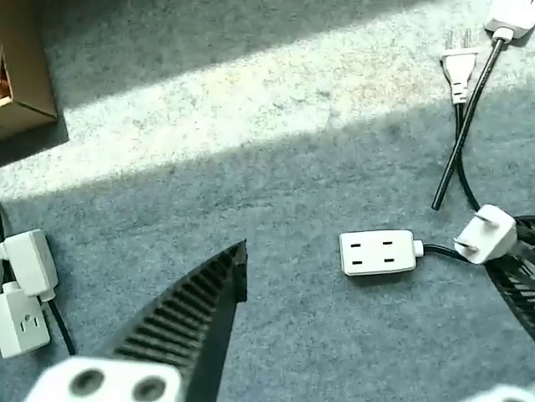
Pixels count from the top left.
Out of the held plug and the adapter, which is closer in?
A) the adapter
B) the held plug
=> B)
